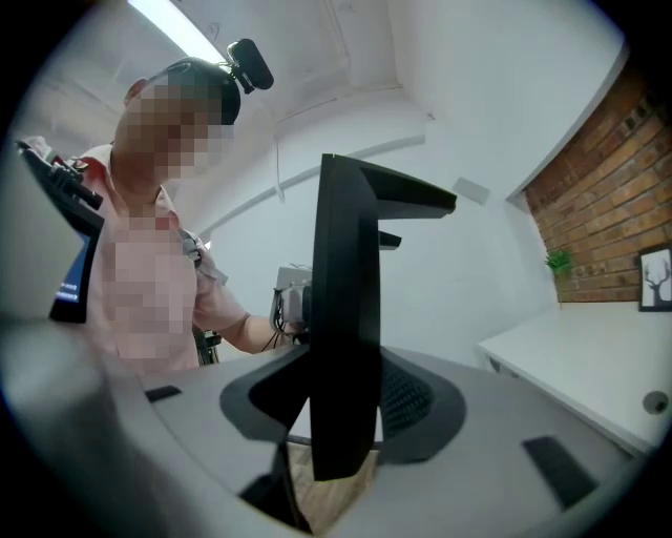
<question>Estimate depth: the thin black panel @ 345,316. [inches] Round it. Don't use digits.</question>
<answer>Four inches</answer>
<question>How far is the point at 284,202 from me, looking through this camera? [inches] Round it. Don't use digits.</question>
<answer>Forty-nine inches</answer>
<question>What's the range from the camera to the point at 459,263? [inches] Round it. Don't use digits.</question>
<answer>Thirty-one inches</answer>
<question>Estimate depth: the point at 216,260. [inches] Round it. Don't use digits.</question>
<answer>Fifty-six inches</answer>
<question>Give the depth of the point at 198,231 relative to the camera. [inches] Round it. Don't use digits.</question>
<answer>Sixty-two inches</answer>
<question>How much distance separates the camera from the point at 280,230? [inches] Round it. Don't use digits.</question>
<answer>Forty-seven inches</answer>
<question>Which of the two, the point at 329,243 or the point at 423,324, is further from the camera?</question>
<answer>The point at 423,324</answer>
